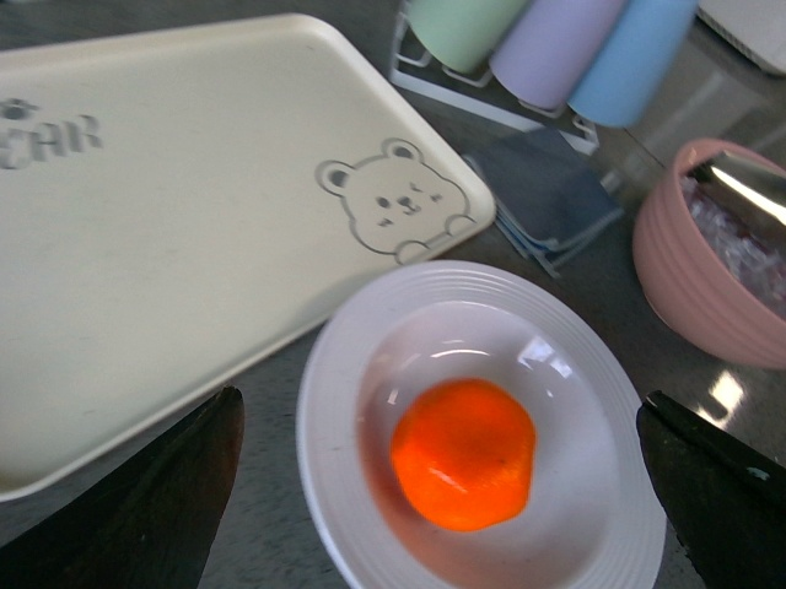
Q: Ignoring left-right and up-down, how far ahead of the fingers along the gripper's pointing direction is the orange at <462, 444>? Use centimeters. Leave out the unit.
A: 8.9
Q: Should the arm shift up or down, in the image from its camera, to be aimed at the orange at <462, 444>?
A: down
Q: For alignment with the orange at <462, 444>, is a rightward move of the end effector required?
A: Yep
